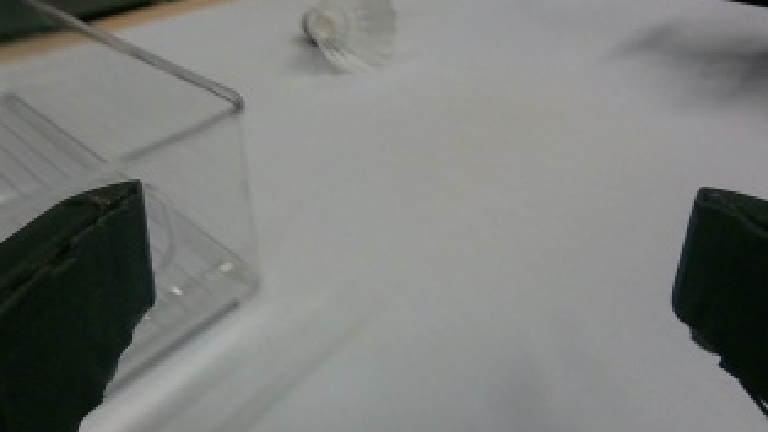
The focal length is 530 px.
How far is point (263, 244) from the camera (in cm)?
22.5
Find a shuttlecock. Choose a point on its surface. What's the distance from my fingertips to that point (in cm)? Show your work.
Where the fingertips would meet: at (408, 219), depth ≈ 11.4 cm
Shuttlecock: at (349, 23), depth ≈ 38.7 cm
Ahead = object depth - fingertip depth = 38.7 - 11.4 = 27.3 cm
Right of the fingertips ≈ -2.0 cm
Down from the fingertips ≈ -12.5 cm
Distance = √(ahead² + right² + down²) = √(27.3² + (-2.0)² + (-12.5)²) = 30.1 cm
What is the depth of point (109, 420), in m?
0.158
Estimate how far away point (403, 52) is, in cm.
39.8
